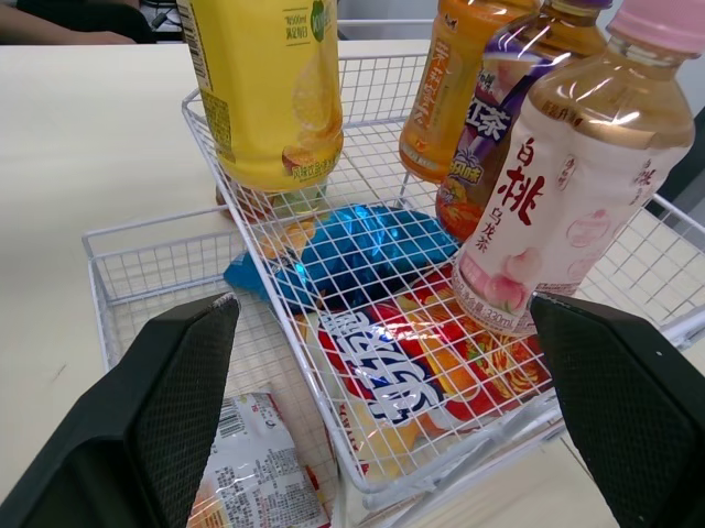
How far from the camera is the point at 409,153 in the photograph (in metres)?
0.322

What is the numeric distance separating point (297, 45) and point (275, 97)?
0.024 m

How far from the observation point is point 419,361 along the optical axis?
0.283 metres

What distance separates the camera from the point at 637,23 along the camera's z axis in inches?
5.94

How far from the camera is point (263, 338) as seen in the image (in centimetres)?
36.5

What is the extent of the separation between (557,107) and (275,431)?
0.241m

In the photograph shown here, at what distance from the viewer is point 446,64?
270mm

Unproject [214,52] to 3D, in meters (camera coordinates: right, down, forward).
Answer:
(-0.059, -0.090, 0.179)

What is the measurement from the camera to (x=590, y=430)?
0.079 metres

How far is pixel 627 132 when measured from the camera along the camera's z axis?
0.521ft

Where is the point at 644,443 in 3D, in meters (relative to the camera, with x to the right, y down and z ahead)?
(0.045, 0.027, 0.065)

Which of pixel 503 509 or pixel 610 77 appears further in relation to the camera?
pixel 503 509

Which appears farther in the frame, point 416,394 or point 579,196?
point 416,394

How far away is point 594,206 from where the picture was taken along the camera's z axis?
17.7 cm

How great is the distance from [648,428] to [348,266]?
271 mm

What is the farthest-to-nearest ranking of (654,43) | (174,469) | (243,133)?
(243,133)
(654,43)
(174,469)

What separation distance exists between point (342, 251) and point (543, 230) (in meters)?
0.173

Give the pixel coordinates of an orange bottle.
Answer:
(463, 77)
